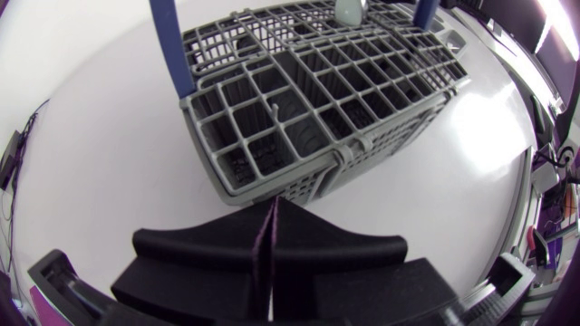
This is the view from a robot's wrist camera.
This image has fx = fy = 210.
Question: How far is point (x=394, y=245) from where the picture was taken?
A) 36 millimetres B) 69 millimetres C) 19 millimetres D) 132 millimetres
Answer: A

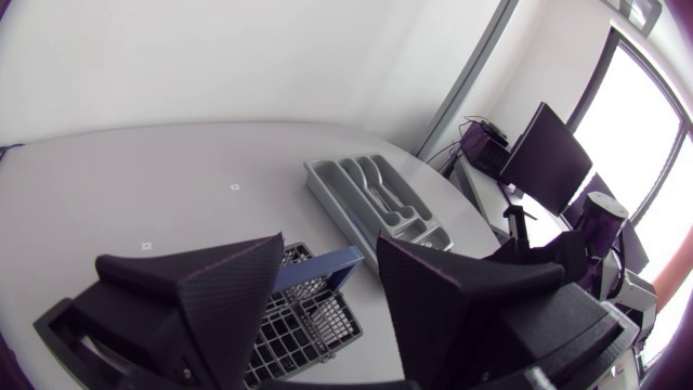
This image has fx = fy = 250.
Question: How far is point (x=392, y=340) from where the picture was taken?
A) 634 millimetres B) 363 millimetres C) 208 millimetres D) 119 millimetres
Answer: B

